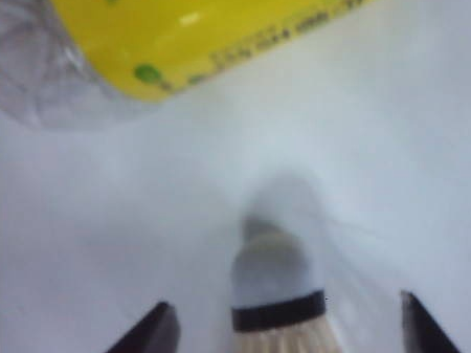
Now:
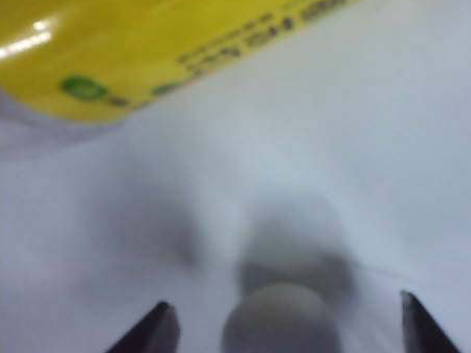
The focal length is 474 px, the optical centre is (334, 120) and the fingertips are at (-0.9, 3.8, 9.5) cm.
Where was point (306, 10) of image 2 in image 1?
[298, 25]
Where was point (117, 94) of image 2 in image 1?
[167, 81]
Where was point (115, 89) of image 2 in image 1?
[166, 76]
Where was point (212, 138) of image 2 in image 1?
[227, 121]
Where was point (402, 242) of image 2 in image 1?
[372, 206]
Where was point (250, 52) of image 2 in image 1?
[258, 54]
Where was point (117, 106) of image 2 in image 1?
[165, 89]
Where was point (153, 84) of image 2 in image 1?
[190, 74]
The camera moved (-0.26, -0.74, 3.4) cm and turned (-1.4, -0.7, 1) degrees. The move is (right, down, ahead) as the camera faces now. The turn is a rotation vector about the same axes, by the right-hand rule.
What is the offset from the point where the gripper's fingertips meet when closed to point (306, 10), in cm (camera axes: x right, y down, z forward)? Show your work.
Match in image 1: (298, 25)
Lens distortion: small
Corrected for the turn = (298, 25) rotated by (1.4, 0.7, -1) degrees = (302, 14)
Shift in x = 302 − 306 = -4 px, too small to triangulate
Depth by eye ≈ 8.3 cm
Right of the camera = (x − centre x) × depth ÷ focal length = (306 − 334) × 8.3 ÷ 474 = -0.5 cm
Down from the camera = (y − centre y) × depth ÷ focal length = (10 − 120) × 8.3 ÷ 474 = -1.9 cm
Offset = (right, down, depth) − fingertips = (-0.5, -1.9, 8.3) − (-0.9, 3.8, 9.5) = (0.4, -5.7, -1.2) cm
Between the fingers? no
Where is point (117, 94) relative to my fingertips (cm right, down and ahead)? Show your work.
Match in image 1: (167, 81)
Lens distortion: small
Corrected for the turn = (167, 81) rotated by (1.4, 0.7, -1) degrees = (172, 72)
Shift in x = 172 − 117 = 55 px
Pixels from centre = 172 − 334 = -162 px
Depth = (focal length × move right − pixels from centre × move ahead) ÷ shift = (474 × (-0.26) − (-162) × 3.4) ÷ 55 = (-123.24 − (-550.8)) ÷ 55 = 427.56 ÷ 55 = 7.8 cm
Right of the camera = (x − centre x) × depth ÷ focal length = (117 − 334) × 7.8 ÷ 474 = -3.6 cm
Down from the camera = (y − centre y) × depth ÷ focal length = (94 − 120) × 7.8 ÷ 474 = -0.4 cm
Offset = (right, down, depth) − fingertips = (-3.6, -0.4, 7.8) − (-0.9, 3.8, 9.5) = (-2.7, -4.2, -1.7) cm
Between the fingers? no
